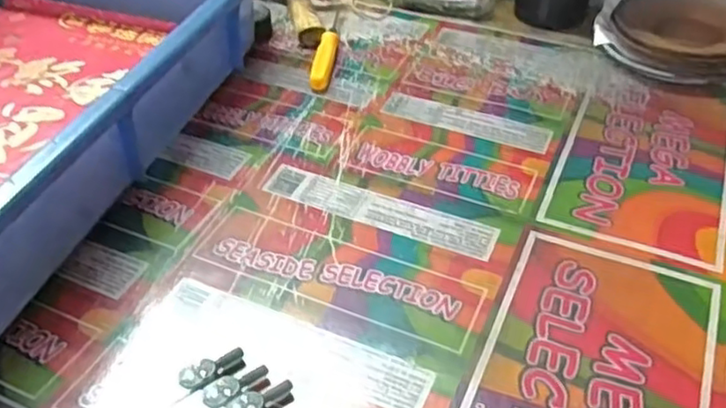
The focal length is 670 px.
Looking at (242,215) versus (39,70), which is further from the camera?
(39,70)

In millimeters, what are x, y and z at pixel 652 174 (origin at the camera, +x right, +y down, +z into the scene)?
(195, -20, 454)

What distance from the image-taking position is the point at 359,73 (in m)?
0.55

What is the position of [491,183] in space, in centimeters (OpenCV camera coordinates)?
(8.5, -1.3, 44.7)

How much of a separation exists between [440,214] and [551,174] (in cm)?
8.6

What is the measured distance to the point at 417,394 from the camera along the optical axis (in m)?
0.33

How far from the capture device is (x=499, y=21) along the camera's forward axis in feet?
2.04

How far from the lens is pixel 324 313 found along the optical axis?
36.8 cm

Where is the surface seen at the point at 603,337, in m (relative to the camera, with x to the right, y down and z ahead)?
(0.127, 0.070, 0.354)

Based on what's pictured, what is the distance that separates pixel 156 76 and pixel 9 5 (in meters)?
0.29

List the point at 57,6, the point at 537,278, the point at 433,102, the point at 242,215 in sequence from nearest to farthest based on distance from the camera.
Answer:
the point at 537,278 → the point at 242,215 → the point at 433,102 → the point at 57,6

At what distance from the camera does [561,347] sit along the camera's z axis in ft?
1.15

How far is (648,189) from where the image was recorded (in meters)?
0.44

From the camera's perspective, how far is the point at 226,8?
0.48 meters

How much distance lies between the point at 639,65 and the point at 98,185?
0.42 metres

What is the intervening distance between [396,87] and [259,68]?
0.374ft

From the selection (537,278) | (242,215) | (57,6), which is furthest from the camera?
(57,6)

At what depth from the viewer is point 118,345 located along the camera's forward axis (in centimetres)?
35.2

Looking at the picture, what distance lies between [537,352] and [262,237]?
0.17 m

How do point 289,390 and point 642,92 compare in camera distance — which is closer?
point 289,390

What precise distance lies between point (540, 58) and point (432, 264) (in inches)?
10.10

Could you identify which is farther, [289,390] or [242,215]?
[242,215]

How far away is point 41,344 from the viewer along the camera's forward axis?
0.35 m
